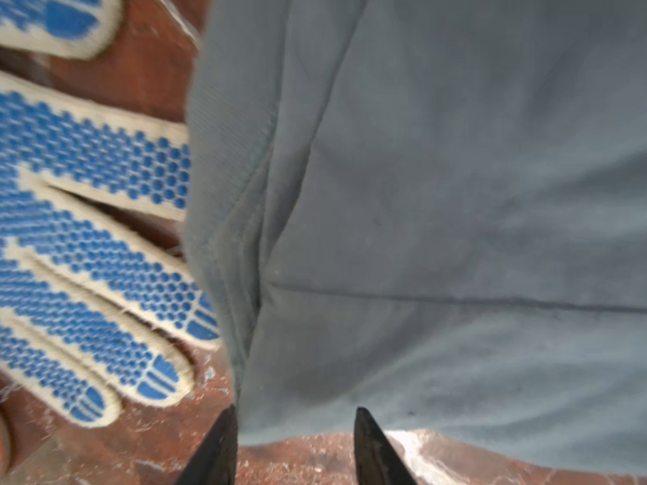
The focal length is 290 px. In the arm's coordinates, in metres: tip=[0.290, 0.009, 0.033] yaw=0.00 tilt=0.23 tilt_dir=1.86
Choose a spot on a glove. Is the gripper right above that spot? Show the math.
Glove: at (1, 254)
Spot straight below the gripper: (295, 382)
Offset right in the picture ≈ -0.110 m
Offset up in the picture ≈ 0.048 m
Picture right, in the arm's axes = (cos(yaw), sin(yaw)) = (cos(0.00), sin(0.00)) = (1.000, 0.000)
Picture up, in the arm's axes = (-sin(yaw), cos(yaw)) = (0.000, 1.000)
Move = offset right × picture right + offset up × picture up = -0.110 × (1.000, 0.000) + 0.048 × (0.000, 1.000) = (-0.110, 0.048) m
New position = tip + move = (0.290, 0.009) + (-0.110, 0.048) = (0.180, 0.057) m
Distance to move = √((-0.110)² + 0.048²) = 0.120 m
Lined up (within 0.02 m)? 0.120 ≥ 0.02, so no
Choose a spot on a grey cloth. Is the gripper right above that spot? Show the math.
Grey cloth: at (451, 225)
Spot straight below the gripper: (295, 382)
Offset right in the picture ≈ 0.051 m
Offset up in the picture ≈ 0.059 m
Picture right, in the arm's axes = (cos(yaw), sin(yaw)) = (cos(0.00), sin(0.00)) = (1.000, 0.000)
Picture up, in the arm's axes = (-sin(yaw), cos(yaw)) = (0.000, 1.000)
Move = offset right × picture right + offset up × picture up = 0.051 × (1.000, 0.000) + 0.059 × (0.000, 1.000) = (0.051, 0.059) m
New position = tip + move = (0.290, 0.009) + (0.051, 0.059) = (0.341, 0.068) m
Distance to move = √(0.051² + 0.059²) = 0.078 m
Lined up (within 0.02 m)? 0.078 ≥ 0.02, so no
